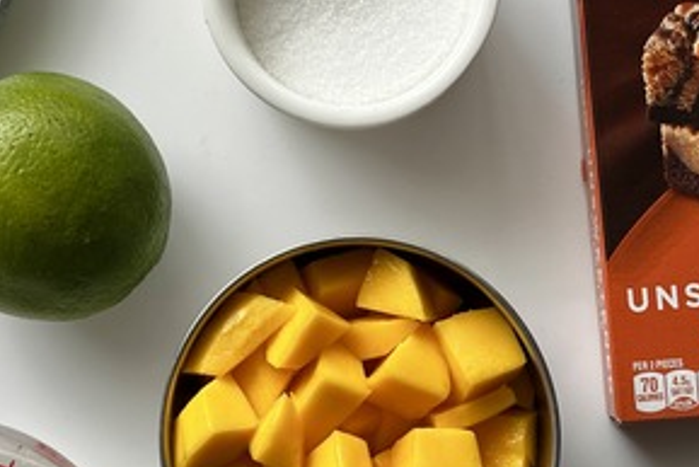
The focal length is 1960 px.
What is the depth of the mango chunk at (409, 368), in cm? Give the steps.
Edge pixels: (368, 402), (434, 335)
Actual size ≈ 2.2 cm
Size in pixels = √((434 − 368)² + (402 − 335)²) = 94 px
Depth = focal length × actual size / size in pixels = 1960 × 2.2 / 94 = 45.9 cm
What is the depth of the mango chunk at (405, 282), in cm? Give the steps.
Edge pixels: (363, 276), (457, 304)
Actual size ≈ 2.3 cm
Size in pixels = √((457 − 363)² + (304 − 276)²) = 98 px
Depth = focal length × actual size / size in pixels = 1960 × 2.3 / 98 = 46.0 cm
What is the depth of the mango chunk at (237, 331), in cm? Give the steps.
Edge pixels: (196, 374), (273, 297)
Actual size ≈ 2.5 cm
Size in pixels = √((273 − 196)² + (374 − 297)²) = 109 px
Depth = focal length × actual size / size in pixels = 1960 × 2.5 / 109 = 45.0 cm
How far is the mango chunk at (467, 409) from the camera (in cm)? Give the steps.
Edge pixels: (430, 426), (515, 391)
Actual size ≈ 2.1 cm
Size in pixels = √((515 − 430)² + (426 − 391)²) = 92 px
Depth = focal length × actual size / size in pixels = 1960 × 2.1 / 92 = 44.7 cm
